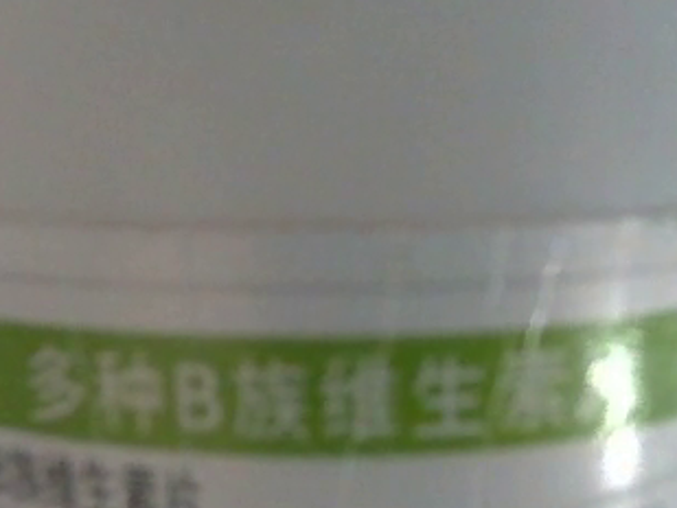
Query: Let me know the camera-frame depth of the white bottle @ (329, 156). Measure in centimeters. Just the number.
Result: 4.3
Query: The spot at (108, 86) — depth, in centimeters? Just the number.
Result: 4.4
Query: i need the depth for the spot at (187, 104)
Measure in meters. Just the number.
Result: 0.044
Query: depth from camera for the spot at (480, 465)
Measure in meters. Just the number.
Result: 0.044
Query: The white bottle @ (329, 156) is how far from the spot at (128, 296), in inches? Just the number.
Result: 0.5
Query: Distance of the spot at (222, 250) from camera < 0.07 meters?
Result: yes
